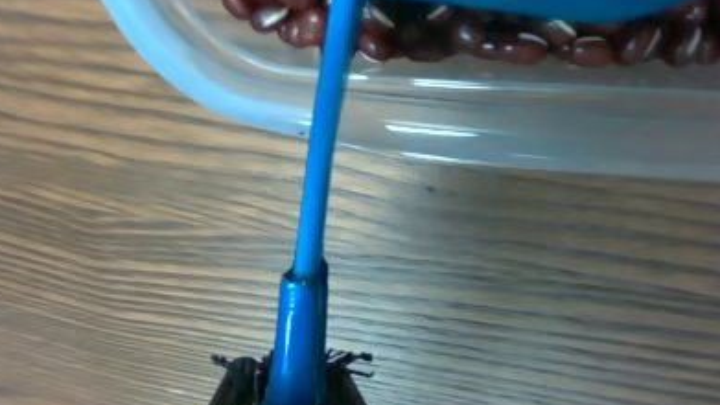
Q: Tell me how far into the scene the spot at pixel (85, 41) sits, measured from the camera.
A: 7.2 in.
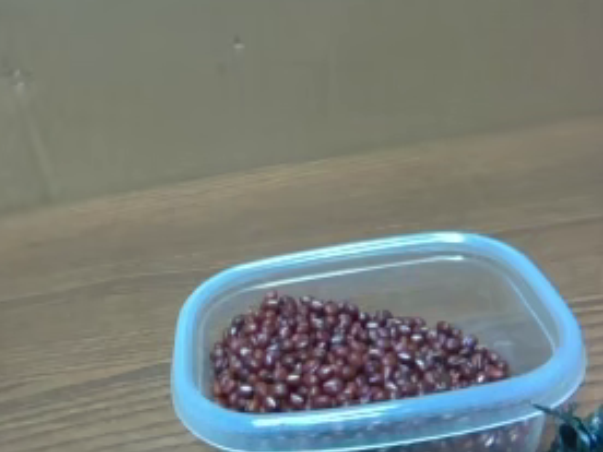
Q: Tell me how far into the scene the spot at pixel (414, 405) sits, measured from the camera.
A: 10.1 in.
